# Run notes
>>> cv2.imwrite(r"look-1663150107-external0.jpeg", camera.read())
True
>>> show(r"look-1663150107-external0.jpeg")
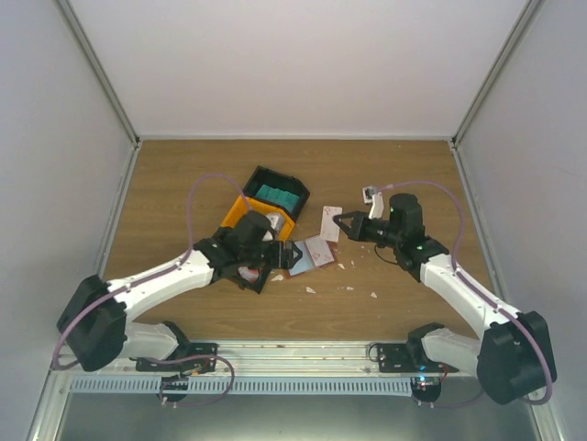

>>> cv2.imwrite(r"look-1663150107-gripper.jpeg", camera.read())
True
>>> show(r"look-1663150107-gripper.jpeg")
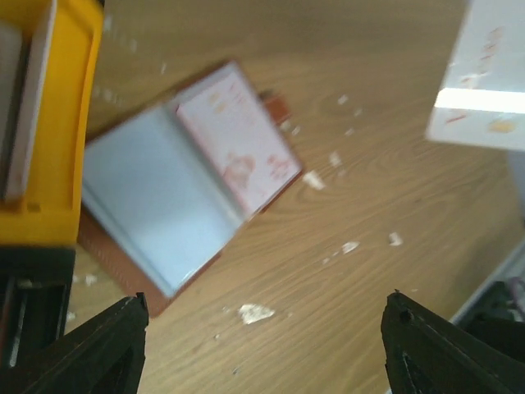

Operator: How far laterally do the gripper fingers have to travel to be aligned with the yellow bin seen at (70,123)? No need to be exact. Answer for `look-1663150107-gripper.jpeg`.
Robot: 0.09 metres to the left.
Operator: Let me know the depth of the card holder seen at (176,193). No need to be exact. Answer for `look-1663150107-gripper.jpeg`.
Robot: 0.20 metres.
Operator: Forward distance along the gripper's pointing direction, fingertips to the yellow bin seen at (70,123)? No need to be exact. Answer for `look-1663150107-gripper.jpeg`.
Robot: 0.08 metres.
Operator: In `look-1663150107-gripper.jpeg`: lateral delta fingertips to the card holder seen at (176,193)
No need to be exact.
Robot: 0.05 metres to the left.
